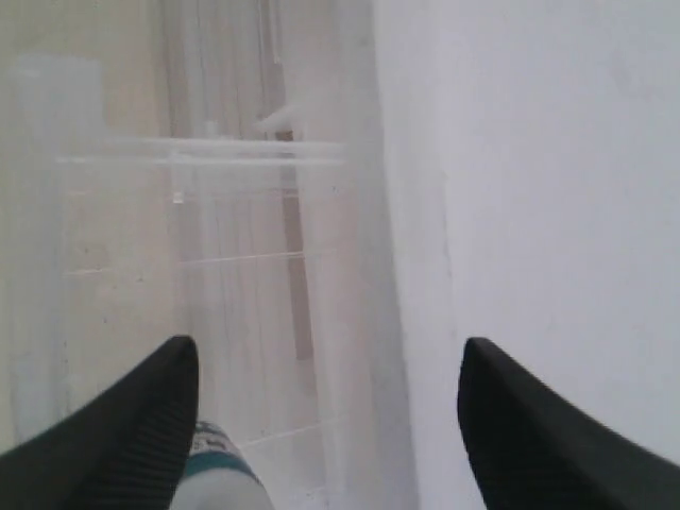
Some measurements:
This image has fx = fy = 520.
point (426,360) depth: 142 millimetres
point (32,181) depth: 307 millimetres
point (117,117) depth: 336 millimetres
point (611,259) depth: 190 millimetres
point (341,409) depth: 217 millimetres
point (325,427) depth: 221 millimetres
